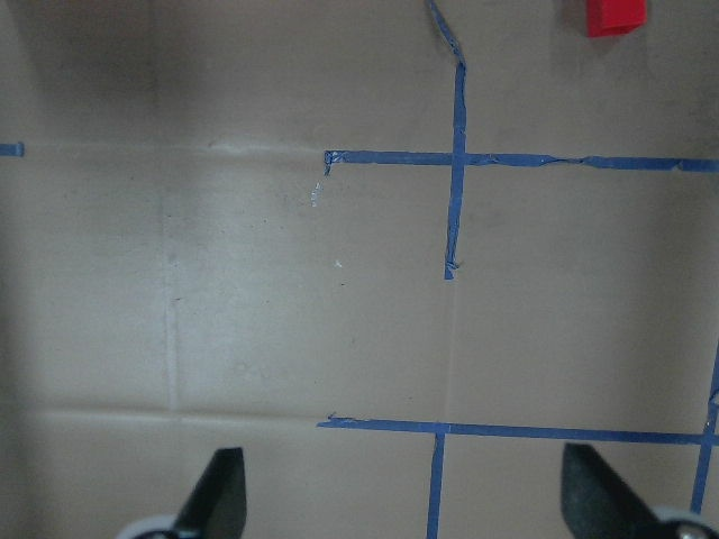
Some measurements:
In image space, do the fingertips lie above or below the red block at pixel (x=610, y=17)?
below
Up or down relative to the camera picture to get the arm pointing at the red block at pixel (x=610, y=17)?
up
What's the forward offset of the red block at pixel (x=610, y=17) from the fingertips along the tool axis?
24.3 cm
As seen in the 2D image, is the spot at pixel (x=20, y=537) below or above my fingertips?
below
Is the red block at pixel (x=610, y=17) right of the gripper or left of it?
right
